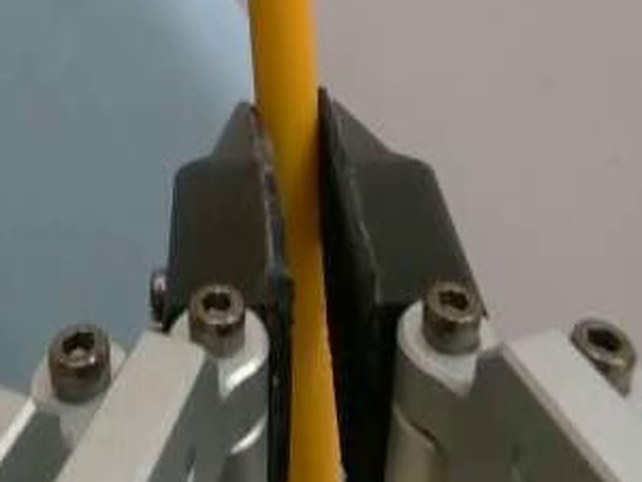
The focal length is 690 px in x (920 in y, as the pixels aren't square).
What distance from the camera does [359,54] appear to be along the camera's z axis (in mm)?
609

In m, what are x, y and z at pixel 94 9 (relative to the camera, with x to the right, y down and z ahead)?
(-0.162, -0.124, 0.473)

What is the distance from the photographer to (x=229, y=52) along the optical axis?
1.642ft

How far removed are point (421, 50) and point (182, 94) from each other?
0.226 meters

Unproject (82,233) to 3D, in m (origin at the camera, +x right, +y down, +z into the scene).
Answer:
(-0.176, -0.004, 0.493)

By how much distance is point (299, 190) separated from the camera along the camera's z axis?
127 millimetres

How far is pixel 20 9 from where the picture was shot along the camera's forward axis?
0.470 meters

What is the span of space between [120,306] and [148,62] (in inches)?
5.32

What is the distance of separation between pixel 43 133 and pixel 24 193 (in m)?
0.037

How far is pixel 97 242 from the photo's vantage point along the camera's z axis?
1.621 ft

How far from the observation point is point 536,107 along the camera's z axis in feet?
2.002

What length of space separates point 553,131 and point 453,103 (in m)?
0.084

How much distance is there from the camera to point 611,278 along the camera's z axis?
633 mm

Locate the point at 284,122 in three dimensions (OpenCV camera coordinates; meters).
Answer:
(-0.007, -0.016, 0.124)

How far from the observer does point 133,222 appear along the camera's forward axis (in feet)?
1.613

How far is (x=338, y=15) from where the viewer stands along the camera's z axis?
0.603m
